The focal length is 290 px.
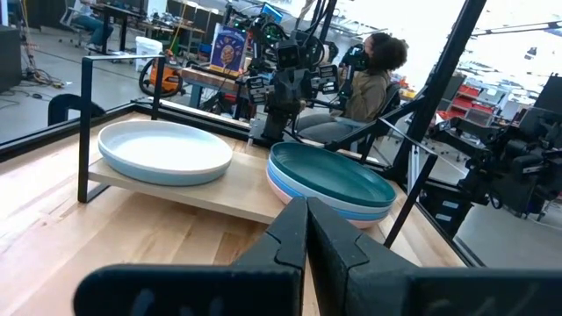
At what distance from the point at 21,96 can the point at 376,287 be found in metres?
3.620

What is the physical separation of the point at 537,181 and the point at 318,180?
0.602 metres

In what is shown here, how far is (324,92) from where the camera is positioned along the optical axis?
59.0 cm

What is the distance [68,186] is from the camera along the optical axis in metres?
0.376

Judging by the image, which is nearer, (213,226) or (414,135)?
(213,226)

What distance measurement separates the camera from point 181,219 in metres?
0.378

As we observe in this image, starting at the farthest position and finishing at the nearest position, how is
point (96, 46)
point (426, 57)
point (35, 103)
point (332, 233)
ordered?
point (96, 46)
point (426, 57)
point (35, 103)
point (332, 233)

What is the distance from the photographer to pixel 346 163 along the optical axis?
1.573 ft

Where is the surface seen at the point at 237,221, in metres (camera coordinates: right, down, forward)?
(-0.065, 0.088, 0.408)

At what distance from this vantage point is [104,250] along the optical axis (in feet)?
0.975

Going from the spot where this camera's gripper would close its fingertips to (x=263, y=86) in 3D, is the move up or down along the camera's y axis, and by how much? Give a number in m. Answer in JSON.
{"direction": "up", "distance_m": 0.173}

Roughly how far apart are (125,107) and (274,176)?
0.492 m

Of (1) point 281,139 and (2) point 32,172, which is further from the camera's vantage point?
(1) point 281,139

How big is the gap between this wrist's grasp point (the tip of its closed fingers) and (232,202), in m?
0.278

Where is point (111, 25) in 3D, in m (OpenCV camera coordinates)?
(-2.685, -2.109, 4.389)

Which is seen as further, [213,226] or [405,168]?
[405,168]

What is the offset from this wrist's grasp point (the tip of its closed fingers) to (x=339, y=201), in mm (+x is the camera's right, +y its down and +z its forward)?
(57, 31, 232)

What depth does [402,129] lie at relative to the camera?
0.767 meters

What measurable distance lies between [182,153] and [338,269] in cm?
41.9

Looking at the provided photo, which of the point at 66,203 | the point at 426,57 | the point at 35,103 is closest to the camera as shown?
the point at 66,203

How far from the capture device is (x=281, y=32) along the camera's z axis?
0.617 metres

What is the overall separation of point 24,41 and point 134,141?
4.239 m

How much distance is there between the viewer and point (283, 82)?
1.839 feet

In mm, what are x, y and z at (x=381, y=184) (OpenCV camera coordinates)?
(150, 38, 432)

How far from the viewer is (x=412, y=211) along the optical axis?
61.3 cm

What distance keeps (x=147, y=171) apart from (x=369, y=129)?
1.832 feet

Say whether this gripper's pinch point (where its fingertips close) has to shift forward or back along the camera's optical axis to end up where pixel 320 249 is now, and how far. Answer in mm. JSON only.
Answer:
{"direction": "back", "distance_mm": 29}
